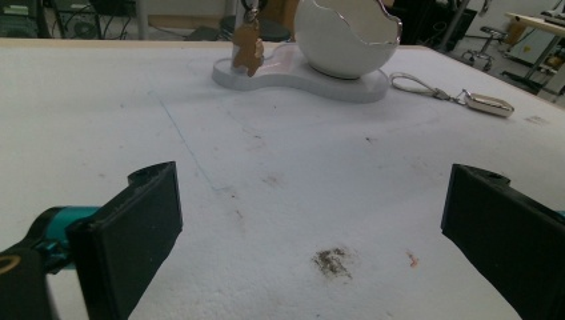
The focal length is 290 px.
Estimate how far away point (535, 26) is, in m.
1.63
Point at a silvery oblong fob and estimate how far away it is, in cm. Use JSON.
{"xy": [485, 103], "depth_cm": 41.8}
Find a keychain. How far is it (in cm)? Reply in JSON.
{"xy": [245, 39], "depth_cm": 28.1}
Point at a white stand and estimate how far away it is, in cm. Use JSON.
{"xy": [285, 70], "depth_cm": 35.2}
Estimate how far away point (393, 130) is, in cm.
31.9
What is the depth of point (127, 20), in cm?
224.5
